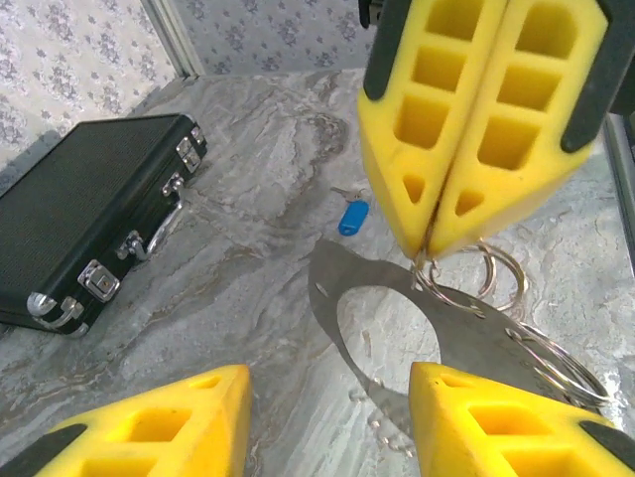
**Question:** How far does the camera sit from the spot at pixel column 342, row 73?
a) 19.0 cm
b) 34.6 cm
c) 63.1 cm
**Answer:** c

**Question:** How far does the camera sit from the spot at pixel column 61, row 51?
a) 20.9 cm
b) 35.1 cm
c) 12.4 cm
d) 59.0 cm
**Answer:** d

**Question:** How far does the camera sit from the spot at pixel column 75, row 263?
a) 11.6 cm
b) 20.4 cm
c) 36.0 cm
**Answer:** c

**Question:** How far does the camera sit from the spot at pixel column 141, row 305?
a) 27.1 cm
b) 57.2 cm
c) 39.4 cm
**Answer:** c

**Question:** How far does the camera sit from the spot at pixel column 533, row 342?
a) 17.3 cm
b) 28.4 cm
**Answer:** b

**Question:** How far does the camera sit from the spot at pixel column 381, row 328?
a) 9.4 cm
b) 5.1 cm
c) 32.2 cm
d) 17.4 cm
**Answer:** c

